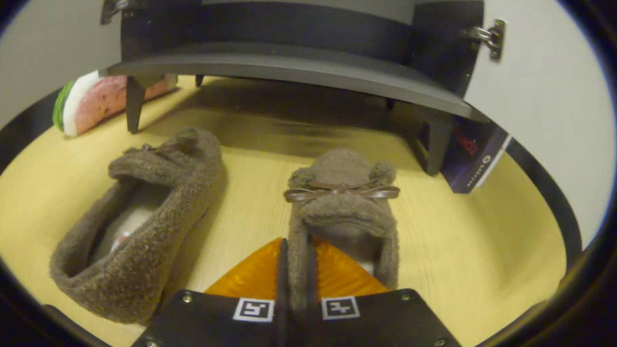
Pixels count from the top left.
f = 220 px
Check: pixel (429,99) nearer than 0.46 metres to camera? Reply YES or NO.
YES.
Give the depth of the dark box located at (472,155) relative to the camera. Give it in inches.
9.2 inches.
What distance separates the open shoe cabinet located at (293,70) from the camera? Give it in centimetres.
18.7 centimetres.
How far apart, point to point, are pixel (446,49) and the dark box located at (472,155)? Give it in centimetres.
19.4 centimetres.
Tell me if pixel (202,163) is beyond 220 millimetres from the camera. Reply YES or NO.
NO.
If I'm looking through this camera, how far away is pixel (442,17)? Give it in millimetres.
218 millimetres.
